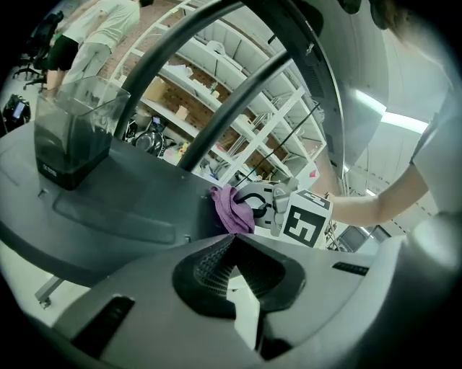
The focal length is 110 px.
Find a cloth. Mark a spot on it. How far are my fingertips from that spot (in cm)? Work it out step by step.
Where the fingertips would meet: at (239, 231), depth ≈ 11.0 cm
Cloth: at (231, 210), depth ≈ 21.7 cm
Ahead = object depth - fingertip depth = 21.7 - 11.0 = 10.7 cm
Right of the fingertips ≈ -0.9 cm
Down from the fingertips ≈ 0.5 cm
Straight-line distance = √(ahead² + right² + down²) = √(10.7² + (-0.9)² + 0.5²) = 10.7 cm
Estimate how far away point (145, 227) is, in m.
0.105
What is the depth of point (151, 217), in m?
0.121
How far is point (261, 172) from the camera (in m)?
2.180
